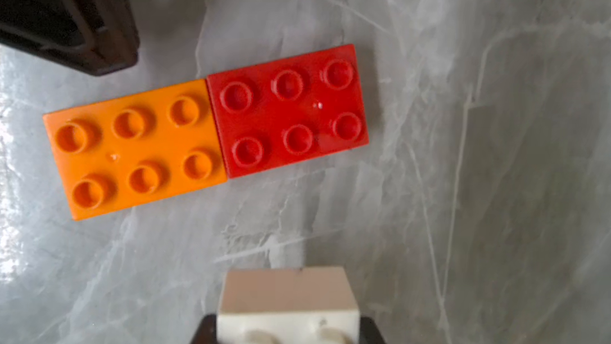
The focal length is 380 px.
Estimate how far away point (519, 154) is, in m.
0.159
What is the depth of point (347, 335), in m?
0.084
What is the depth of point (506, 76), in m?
0.153
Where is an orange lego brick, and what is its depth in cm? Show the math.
Pixel: (137, 150)
Edges: (58, 168), (216, 130)
Size in the image = √((216 − 58)² + (168 − 130)²) = 163 px
True size ≈ 4.7 cm
Distance = focal length × true size ÷ size in the image = 380 × 4.7 ÷ 163 = 11.0 cm
